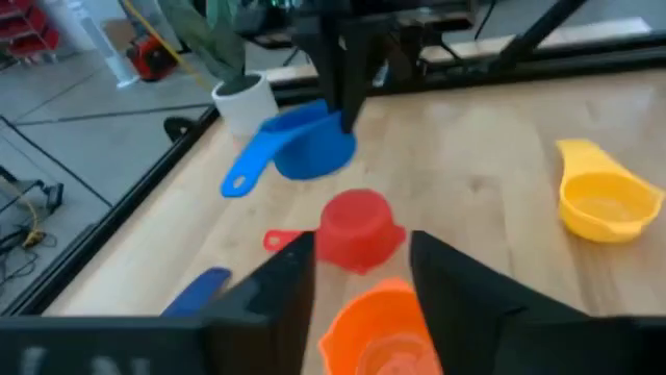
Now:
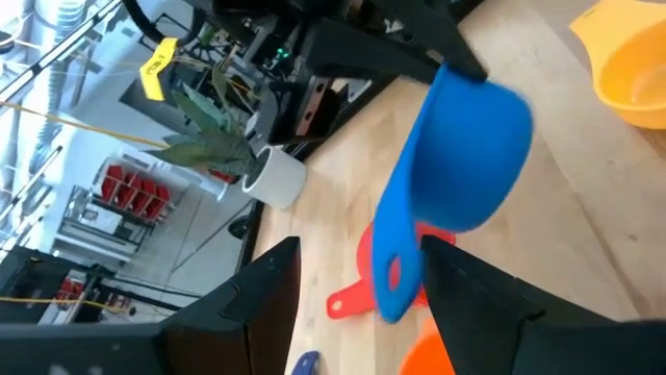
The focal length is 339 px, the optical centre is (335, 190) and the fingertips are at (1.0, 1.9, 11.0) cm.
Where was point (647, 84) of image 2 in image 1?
[584, 203]
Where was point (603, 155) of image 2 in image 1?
[535, 233]
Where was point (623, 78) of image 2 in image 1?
[577, 192]
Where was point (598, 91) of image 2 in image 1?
[562, 189]
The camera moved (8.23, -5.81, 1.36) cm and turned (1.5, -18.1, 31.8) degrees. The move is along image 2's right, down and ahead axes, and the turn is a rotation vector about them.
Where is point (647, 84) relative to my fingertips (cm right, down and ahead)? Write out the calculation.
In image 1: (584, 203)
Lens distortion: small
Corrected for the turn = (584, 203) rotated by (-1.5, 18.1, -31.8) degrees = (755, 1)
Disparity in x = 755 − 647 = 108 px
Pixels from centre = 755 − 335 = 420 px
Depth = (focal length × move right − pixels from centre × move ahead) / disparity = (339 × 8.23 − 420 × 1.36) / 108 = (2789.97 − 571.2) / 108 = 2218.77 / 108 = 20.5 cm
Right of the camera ≈ 19.1 cm
Down from the camera ≈ -6.5 cm
From the fingertips = (right, down, depth) − fingertips = (19.1, -6.5, 20.5) − (1.0, 1.9, 11.0) = (18.1, -8.4, 9.5) cm
Is that point where the fingertips would close? no
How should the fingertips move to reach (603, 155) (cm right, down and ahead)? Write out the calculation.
In image 1: (535, 233)
Lens distortion: small
Corrected for the turn = (535, 233) rotated by (-1.5, 18.1, -31.8) degrees = (706, 75)
Disparity in x = 706 − 603 = 103 px
Pixels from centre = 706 − 335 = 371 px
Depth = (focal length × move right − pixels from centre × move ahead) / disparity = (339 × 8.23 − 371 × 1.36) / 103 = (2789.97 − 504.56) / 103 = 2285.41 / 103 = 22.2 cm
Right of the camera ≈ 17.8 cm
Down from the camera ≈ -2.3 cm
From the fingertips = (right, down, depth) − fingertips = (17.8, -2.3, 22.2) − (1.0, 1.9, 11.0) = (16.8, -4.2, 11.2) cm
Is that point where the fingertips would close? no
